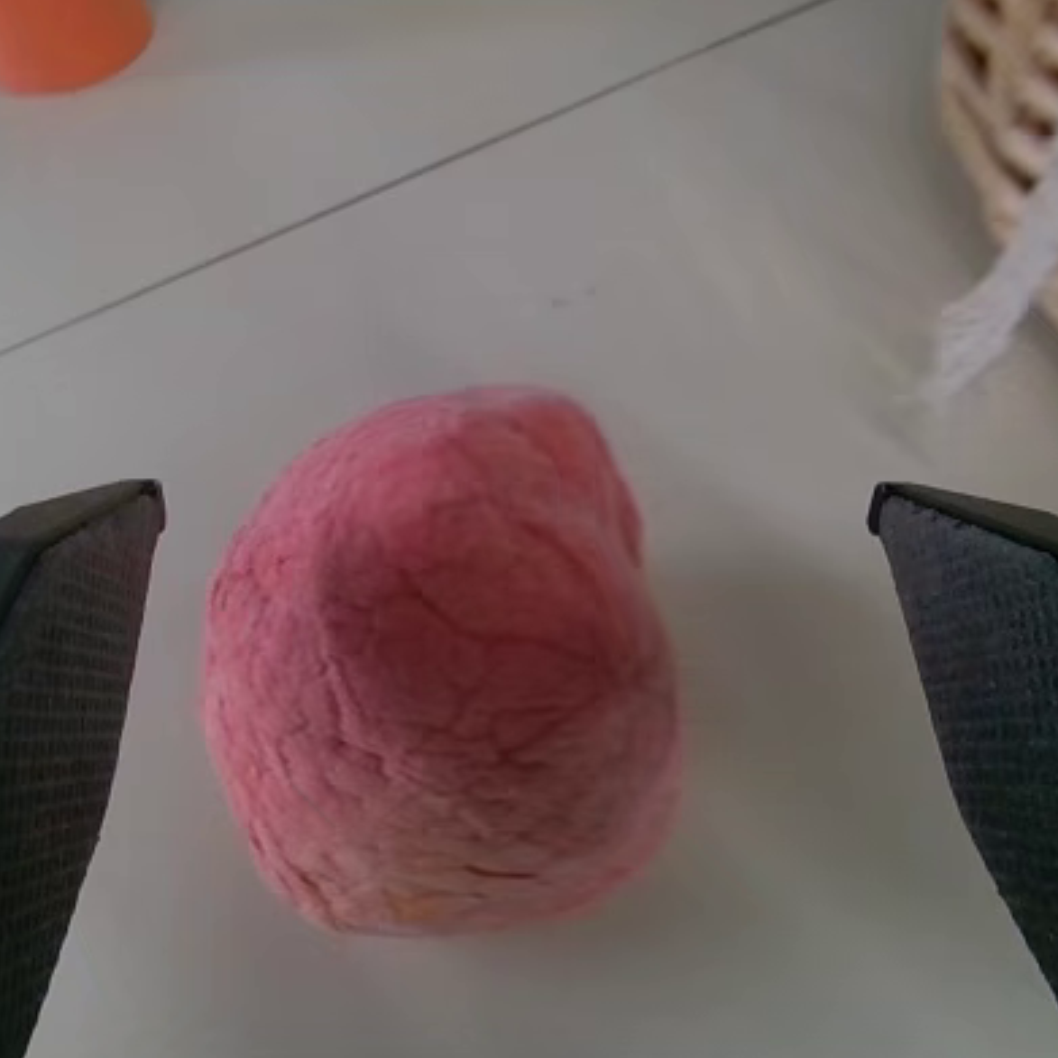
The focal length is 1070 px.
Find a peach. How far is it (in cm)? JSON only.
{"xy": [439, 669], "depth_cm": 11.1}
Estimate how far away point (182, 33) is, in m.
0.317
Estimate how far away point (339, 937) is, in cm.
13.5
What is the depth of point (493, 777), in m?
0.111
